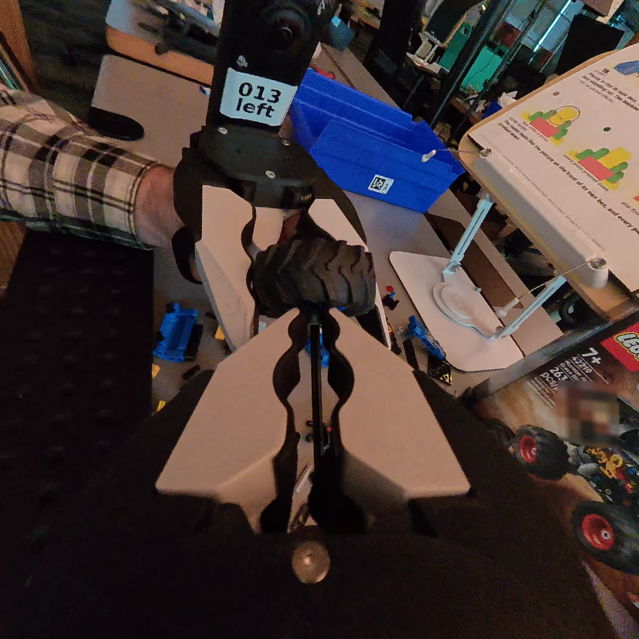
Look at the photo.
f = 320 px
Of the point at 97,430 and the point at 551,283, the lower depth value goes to the point at 97,430.
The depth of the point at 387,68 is 239.9 centimetres.
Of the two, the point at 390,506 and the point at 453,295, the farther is the point at 453,295.
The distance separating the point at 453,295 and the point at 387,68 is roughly 257.5 centimetres.
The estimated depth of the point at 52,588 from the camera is 4.6 centimetres.
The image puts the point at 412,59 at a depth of 254.1 centimetres.
